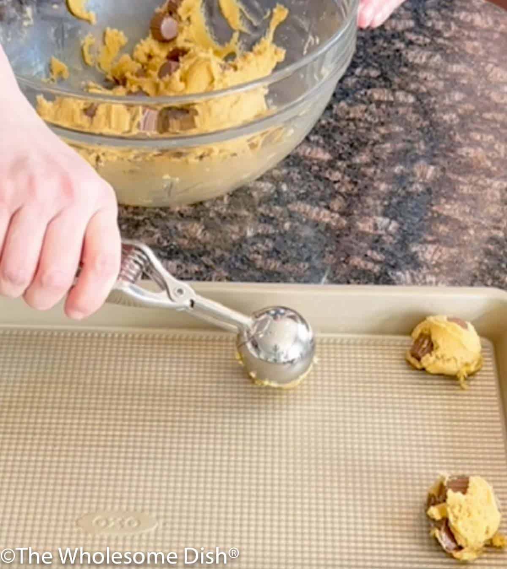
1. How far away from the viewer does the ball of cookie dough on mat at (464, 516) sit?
around 672 millimetres
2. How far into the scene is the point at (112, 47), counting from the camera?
around 851 millimetres
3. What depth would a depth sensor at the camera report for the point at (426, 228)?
around 809 millimetres
